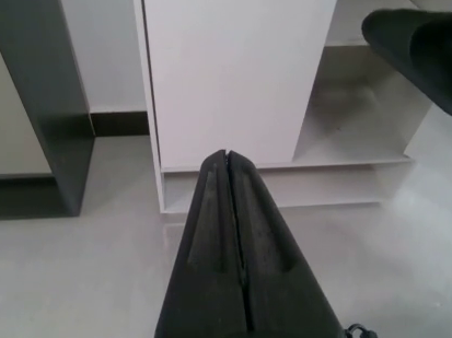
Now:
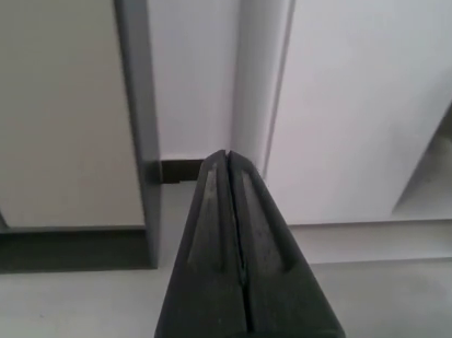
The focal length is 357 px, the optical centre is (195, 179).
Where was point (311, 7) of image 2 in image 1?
out of view
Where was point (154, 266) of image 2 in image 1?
[75, 214]
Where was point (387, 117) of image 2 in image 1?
[264, 59]
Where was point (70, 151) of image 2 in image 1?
out of view
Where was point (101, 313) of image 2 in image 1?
[19, 258]
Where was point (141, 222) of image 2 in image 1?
[48, 170]
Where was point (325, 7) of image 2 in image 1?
out of view
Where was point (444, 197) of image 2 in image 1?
[351, 143]
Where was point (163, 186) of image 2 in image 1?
[94, 140]
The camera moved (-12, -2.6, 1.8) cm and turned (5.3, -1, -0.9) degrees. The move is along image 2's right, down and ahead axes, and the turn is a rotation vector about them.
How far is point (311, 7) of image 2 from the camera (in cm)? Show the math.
In image 1: out of view, so can't triangulate
Depth by eye ≈ 29.2 cm
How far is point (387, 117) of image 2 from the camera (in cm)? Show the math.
In image 1: (264, 59)
Lens distortion: small
With the camera's turn undone = (264, 59) rotated by (-5.3, 1, 0.9) degrees = (270, 96)
Disparity in x = 270 - 387 = -117 px
Pixels from centre = 270 - 195 = 75 px
Depth = (focal length · move right - pixels from centre · move ahead) / disparity = (357 · (-12) - 75 · 1.8) / (-117) = (-4284 - 135) / (-117) = -4419 / (-117) = 37.8 cm
